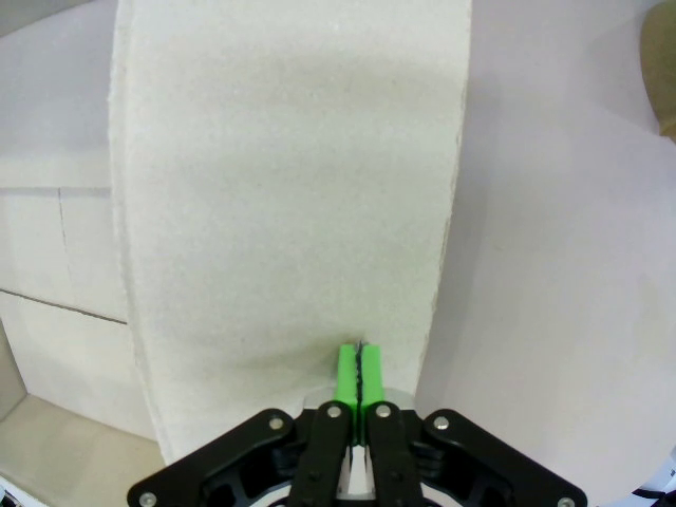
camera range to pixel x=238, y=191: 10.8 centimeters.
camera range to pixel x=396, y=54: 10.2 centimeters.
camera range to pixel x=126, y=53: 8.7 centimeters.
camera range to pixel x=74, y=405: 27.6 centimeters.
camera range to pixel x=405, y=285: 13.4 centimeters.
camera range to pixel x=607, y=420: 24.7 centimeters.
